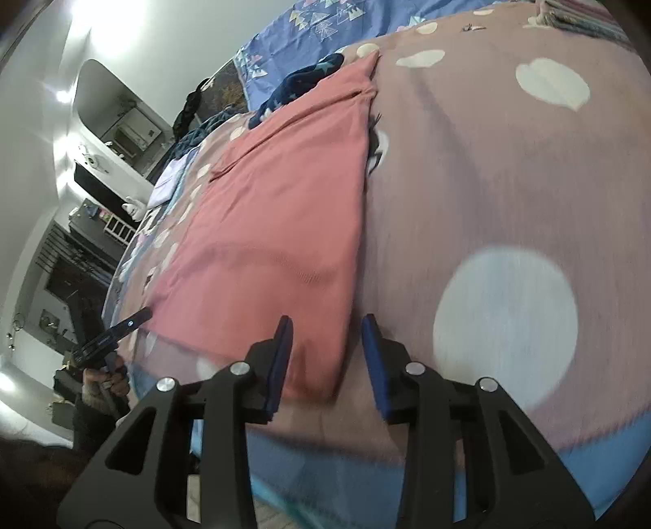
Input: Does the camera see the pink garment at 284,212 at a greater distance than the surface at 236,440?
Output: yep
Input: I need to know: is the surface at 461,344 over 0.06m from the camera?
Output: yep
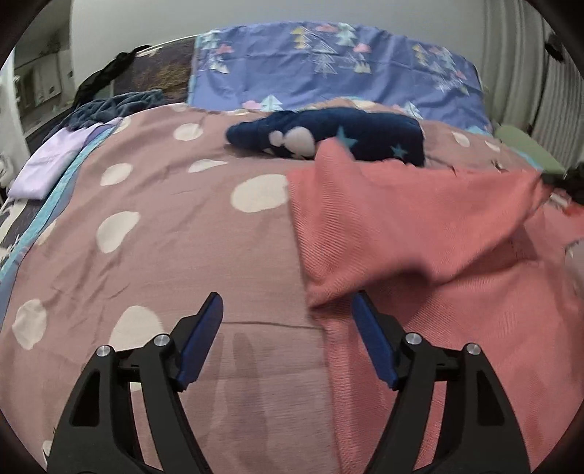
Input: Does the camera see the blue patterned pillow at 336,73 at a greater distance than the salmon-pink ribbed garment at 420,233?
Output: yep
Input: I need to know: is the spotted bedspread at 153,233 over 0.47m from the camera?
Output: nope
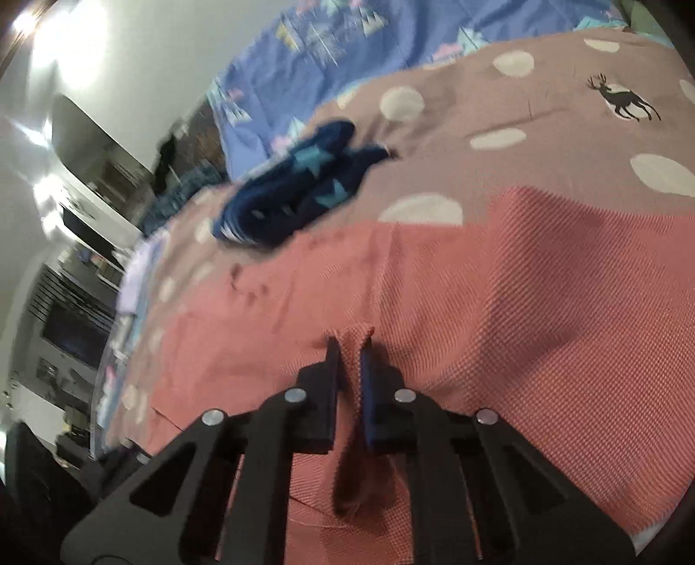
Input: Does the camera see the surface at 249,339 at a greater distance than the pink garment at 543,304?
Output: yep
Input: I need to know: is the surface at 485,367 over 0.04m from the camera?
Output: yep
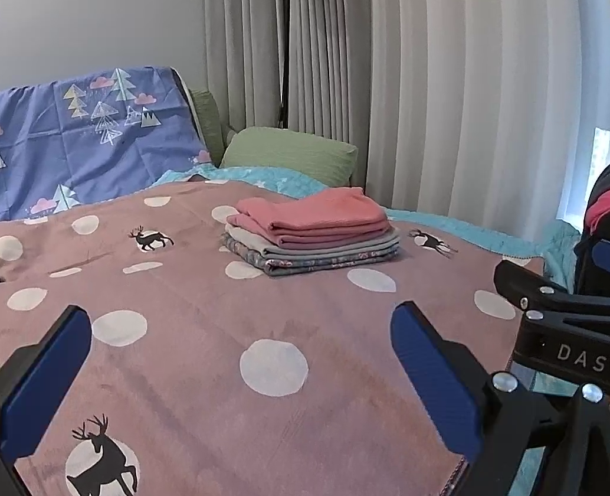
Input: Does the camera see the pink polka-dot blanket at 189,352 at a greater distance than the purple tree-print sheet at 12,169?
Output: nope
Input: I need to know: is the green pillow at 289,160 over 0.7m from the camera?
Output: yep
